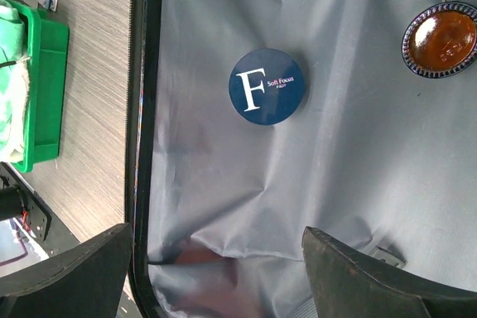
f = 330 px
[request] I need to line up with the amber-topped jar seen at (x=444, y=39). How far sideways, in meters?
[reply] Right: 0.147 m.
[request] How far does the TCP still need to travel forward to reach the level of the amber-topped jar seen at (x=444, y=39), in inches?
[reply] Approximately 4.7 in.
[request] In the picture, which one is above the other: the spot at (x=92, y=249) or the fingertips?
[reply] The fingertips.
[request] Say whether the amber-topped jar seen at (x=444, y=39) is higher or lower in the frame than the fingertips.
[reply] Higher.
